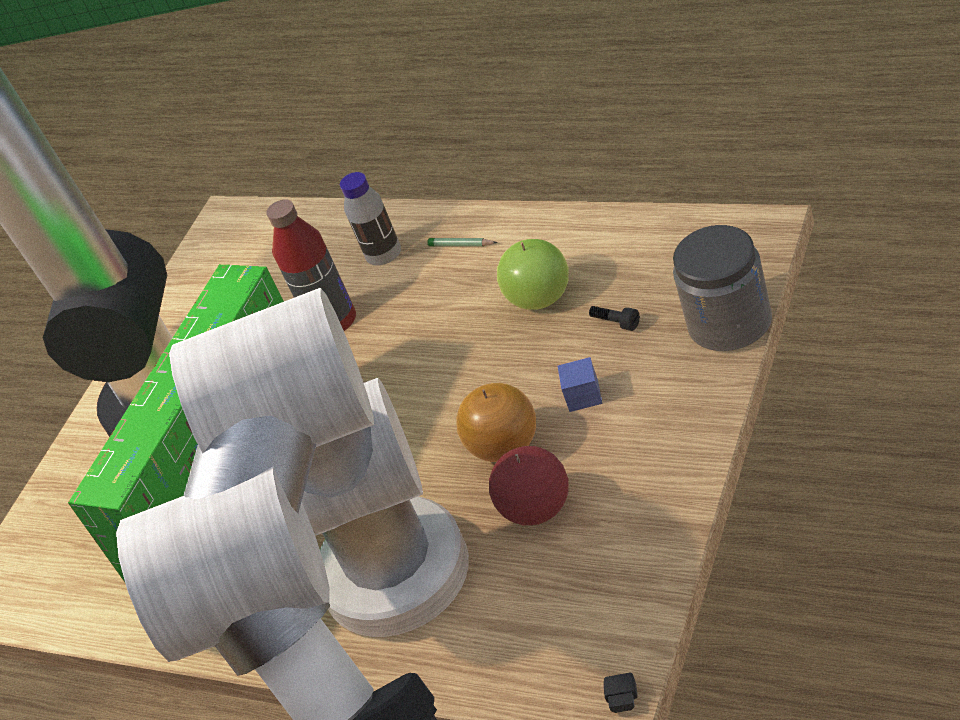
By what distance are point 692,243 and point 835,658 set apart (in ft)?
3.214

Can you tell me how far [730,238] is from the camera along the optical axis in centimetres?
155.9

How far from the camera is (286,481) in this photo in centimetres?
114.7

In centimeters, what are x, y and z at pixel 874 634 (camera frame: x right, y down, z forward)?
(57.1, 39.8, 233.4)

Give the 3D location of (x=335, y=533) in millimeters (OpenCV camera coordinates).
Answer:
(-127, 152, 1413)

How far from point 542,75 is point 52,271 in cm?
211.0

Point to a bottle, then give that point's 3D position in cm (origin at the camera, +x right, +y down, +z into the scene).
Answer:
[307, 260], at (-18.3, -10.5, 170.5)

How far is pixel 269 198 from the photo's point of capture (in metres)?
1.995

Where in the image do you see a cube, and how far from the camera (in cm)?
[579, 384], 157.5 cm

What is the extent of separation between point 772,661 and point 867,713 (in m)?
0.161

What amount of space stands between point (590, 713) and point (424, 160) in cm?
222.4

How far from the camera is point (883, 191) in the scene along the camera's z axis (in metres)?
2.980

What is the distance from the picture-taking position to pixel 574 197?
10.556ft

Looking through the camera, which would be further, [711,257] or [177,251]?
[177,251]

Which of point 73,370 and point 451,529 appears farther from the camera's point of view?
point 73,370

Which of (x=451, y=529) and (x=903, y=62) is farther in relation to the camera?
(x=903, y=62)

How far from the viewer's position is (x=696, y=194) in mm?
3121

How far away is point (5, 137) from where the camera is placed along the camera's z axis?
1478 mm

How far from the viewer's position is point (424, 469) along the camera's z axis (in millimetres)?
1600
